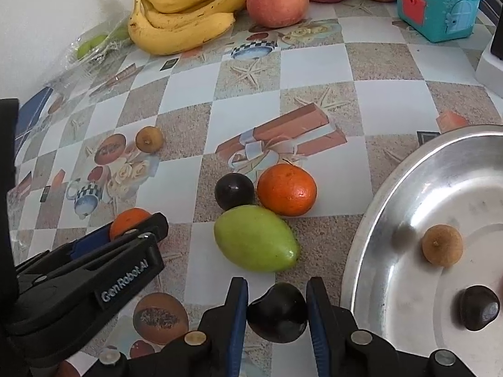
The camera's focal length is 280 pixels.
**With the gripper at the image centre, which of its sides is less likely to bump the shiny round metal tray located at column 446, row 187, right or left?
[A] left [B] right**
[A] left

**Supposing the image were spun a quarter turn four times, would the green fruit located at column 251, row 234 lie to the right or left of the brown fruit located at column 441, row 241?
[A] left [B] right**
[A] left

